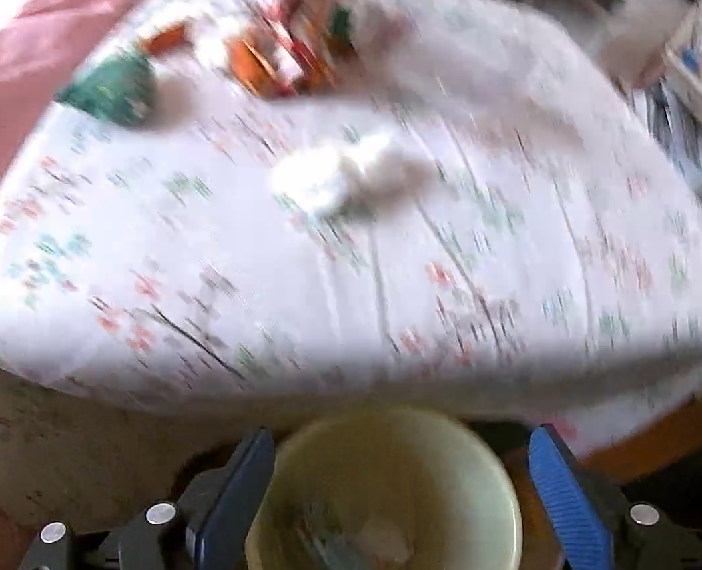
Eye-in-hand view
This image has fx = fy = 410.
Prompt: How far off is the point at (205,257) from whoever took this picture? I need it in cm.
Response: Roughly 15.9 centimeters from the viewpoint.

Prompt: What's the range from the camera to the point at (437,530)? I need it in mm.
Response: It's about 403 millimeters away.

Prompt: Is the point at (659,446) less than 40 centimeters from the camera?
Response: no

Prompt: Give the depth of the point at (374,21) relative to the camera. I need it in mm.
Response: 320 millimeters, roughly.

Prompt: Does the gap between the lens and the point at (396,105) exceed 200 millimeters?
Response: yes

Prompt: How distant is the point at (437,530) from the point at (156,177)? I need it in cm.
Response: Somewhere around 44.3 centimeters.

